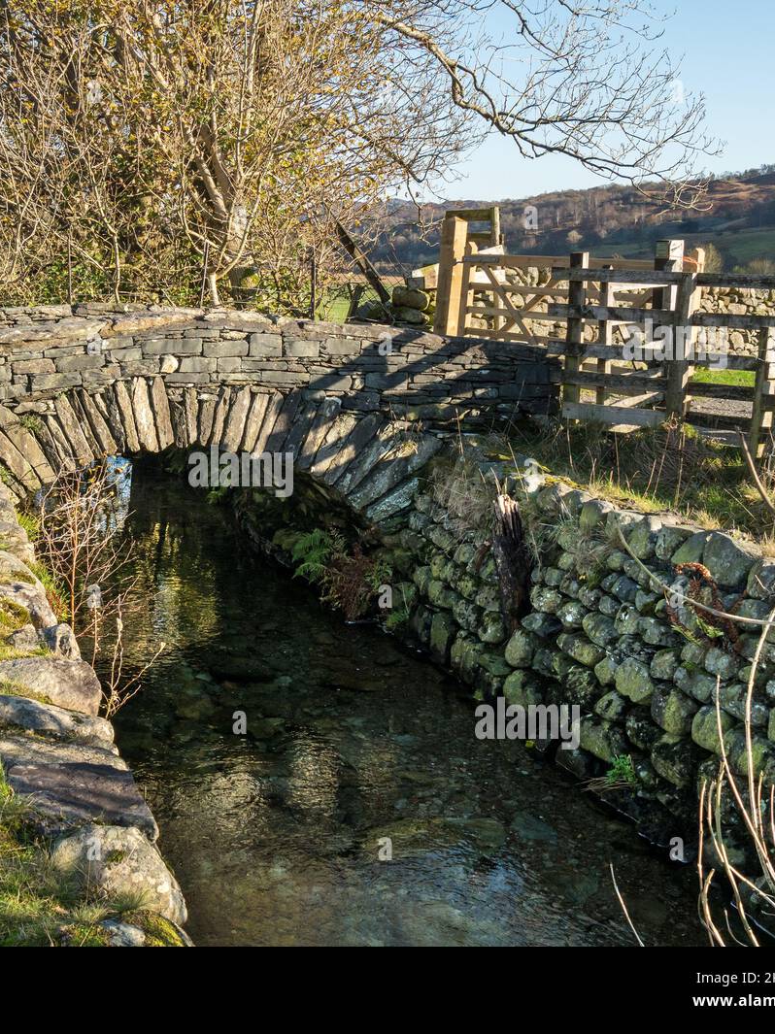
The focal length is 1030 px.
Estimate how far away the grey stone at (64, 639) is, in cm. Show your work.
Opposite edges: (59, 623), (72, 660)
Actual size ≈ 22.2 cm
Apparent size = √((72 − 59)² + (660 − 623)²) = 39 px
Depth = focal length × actual size ÷ apparent size = 1030 × 22.2 ÷ 39 = 586.3 cm
